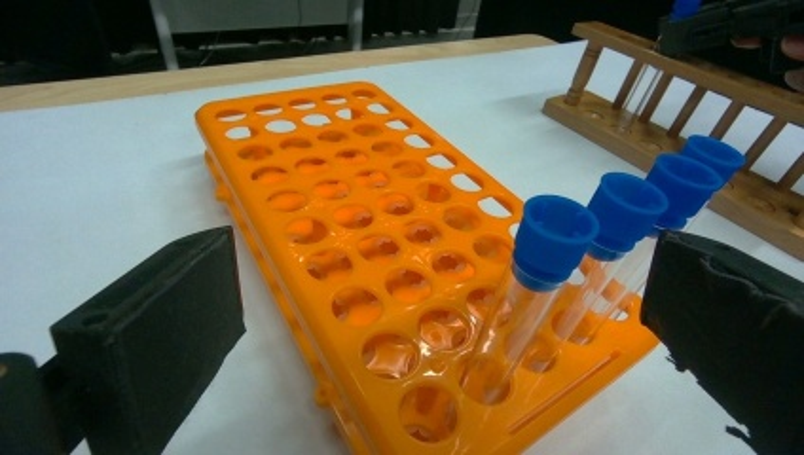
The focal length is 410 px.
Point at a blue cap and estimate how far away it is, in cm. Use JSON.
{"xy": [562, 218], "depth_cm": 9.7}
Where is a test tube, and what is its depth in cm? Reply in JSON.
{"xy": [554, 249], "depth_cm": 8.9}
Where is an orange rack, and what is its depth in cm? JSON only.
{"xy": [376, 218], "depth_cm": 18.7}
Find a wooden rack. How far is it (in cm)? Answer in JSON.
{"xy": [761, 203], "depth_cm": 30.7}
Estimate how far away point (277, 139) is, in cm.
22.7
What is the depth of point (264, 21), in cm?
162.3
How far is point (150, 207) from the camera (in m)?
0.244
